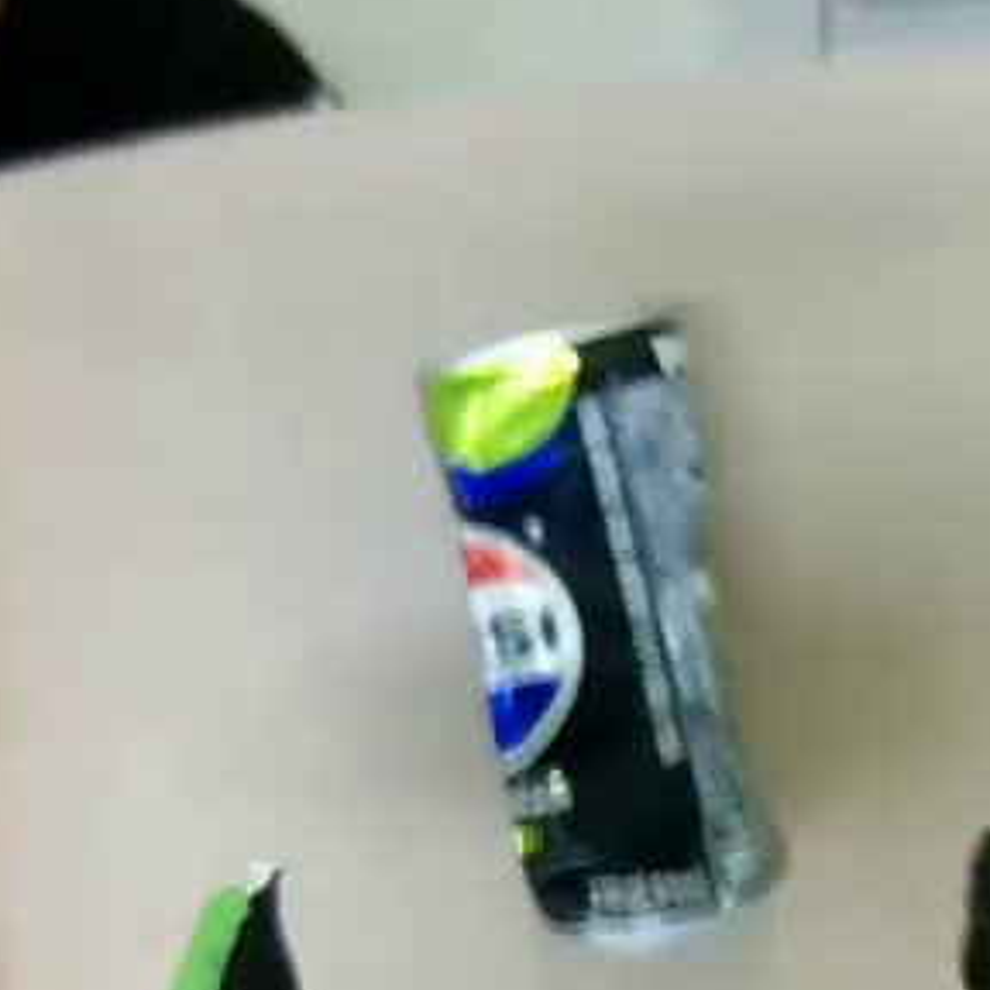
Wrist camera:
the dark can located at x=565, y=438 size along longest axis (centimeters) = 10.8
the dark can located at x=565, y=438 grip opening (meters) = 0.041
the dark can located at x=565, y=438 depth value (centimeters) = 21.6
